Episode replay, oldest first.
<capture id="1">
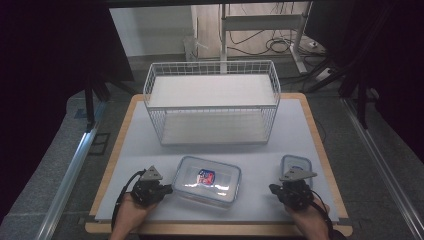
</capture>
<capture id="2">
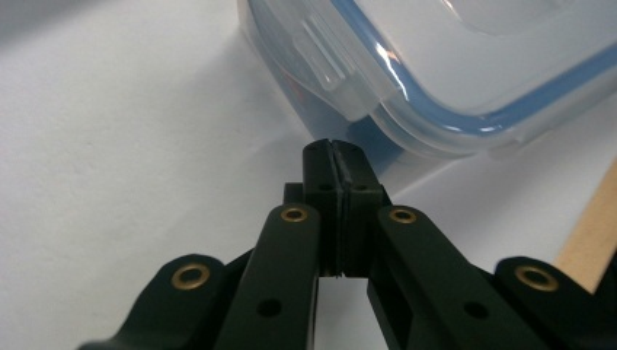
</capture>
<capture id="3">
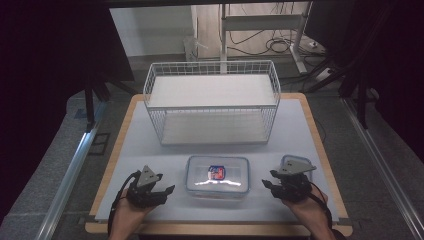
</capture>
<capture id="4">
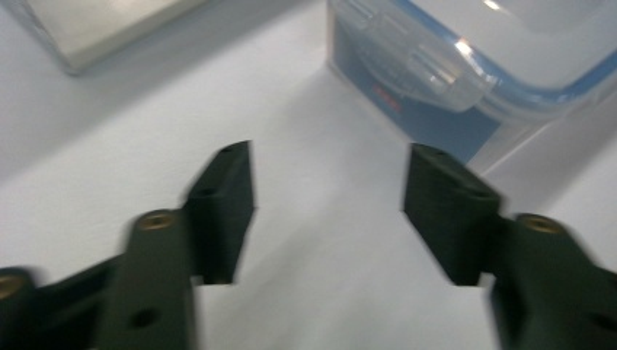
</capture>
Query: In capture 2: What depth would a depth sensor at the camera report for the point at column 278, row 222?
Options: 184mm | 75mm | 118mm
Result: 75mm
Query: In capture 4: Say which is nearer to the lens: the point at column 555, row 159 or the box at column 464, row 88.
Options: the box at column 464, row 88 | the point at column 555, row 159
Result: the box at column 464, row 88
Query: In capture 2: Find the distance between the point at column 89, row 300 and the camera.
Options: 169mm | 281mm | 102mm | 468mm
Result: 102mm
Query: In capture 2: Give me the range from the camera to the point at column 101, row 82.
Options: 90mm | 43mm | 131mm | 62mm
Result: 131mm
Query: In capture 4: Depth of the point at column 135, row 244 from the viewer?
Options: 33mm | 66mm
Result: 66mm
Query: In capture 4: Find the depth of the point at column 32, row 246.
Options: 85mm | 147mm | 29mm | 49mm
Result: 147mm
